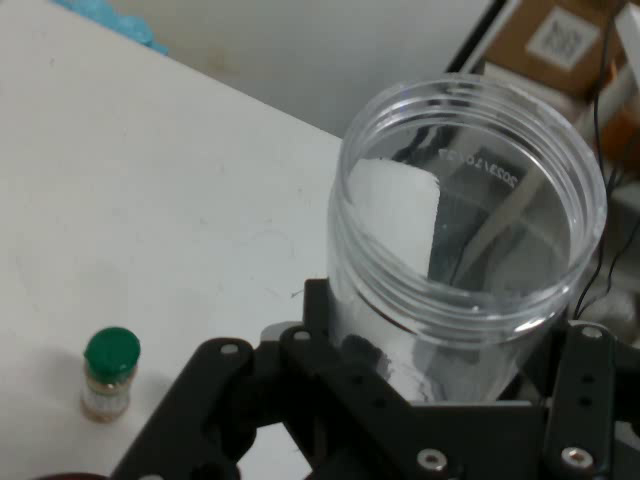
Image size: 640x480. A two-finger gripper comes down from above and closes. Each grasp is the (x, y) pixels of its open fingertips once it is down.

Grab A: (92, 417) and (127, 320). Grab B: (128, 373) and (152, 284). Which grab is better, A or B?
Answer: A

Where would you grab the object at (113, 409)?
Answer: [[67, 363], [150, 372]]

